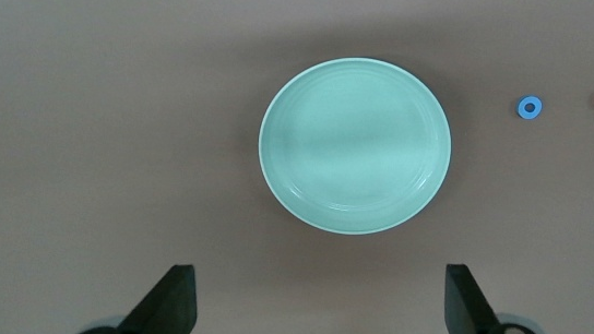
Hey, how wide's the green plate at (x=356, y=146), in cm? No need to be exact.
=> The green plate at (x=356, y=146) measures 20cm across.
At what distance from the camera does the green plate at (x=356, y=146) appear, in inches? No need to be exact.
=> The distance from the camera to the green plate at (x=356, y=146) is 18in.
